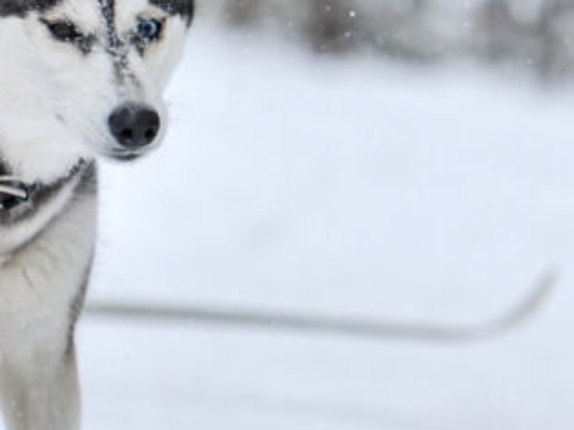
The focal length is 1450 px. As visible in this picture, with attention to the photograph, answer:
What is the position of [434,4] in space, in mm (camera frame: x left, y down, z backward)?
(-2260, -3271, -22893)

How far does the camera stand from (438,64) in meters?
23.3

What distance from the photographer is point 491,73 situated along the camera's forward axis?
75.4 ft

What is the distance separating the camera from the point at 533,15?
86.0 feet

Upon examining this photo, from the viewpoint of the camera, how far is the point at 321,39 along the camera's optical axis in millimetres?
15079

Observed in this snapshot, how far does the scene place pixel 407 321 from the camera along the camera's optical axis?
246 inches

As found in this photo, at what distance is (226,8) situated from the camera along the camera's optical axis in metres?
20.1

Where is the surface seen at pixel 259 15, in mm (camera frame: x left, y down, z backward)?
(374, -2714, -19744)

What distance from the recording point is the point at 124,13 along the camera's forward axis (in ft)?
7.72

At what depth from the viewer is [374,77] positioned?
1092 centimetres

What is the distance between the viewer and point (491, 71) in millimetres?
23857
